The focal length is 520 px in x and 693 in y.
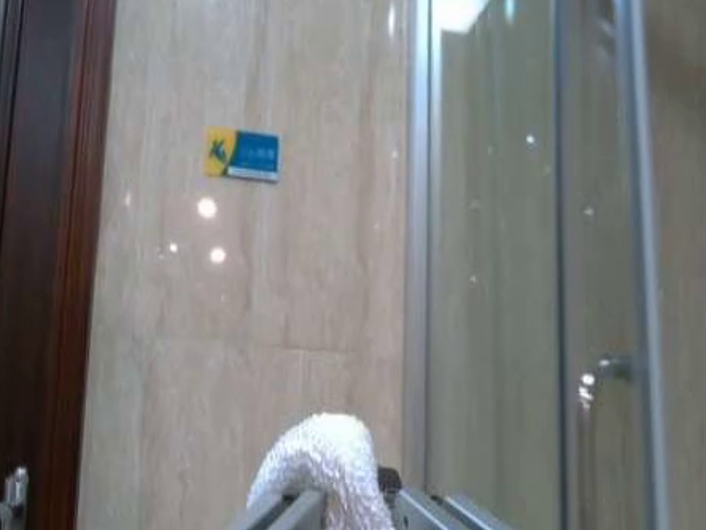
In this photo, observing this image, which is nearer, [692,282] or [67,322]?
[67,322]

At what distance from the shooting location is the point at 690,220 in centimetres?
106.4

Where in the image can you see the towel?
(318, 471)

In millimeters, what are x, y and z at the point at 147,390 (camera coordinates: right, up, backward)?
(-316, -145, -771)

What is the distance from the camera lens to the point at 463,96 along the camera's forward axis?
943 millimetres

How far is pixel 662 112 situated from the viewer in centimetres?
107.3

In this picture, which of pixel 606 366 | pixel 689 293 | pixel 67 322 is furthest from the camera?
pixel 689 293

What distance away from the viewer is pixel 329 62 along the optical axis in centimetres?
92.4

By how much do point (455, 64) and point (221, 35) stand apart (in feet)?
1.348

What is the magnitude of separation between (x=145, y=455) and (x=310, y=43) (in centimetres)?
58.2

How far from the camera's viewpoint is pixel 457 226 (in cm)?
88.6

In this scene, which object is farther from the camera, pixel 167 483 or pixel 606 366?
pixel 167 483

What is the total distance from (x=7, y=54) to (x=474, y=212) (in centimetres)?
84.0

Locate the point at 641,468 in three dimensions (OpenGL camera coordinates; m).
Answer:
(0.243, -0.129, -0.438)

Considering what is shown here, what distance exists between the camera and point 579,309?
499mm

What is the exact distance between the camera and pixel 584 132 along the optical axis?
0.525 m

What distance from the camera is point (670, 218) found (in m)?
1.047

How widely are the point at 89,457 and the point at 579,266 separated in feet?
2.250
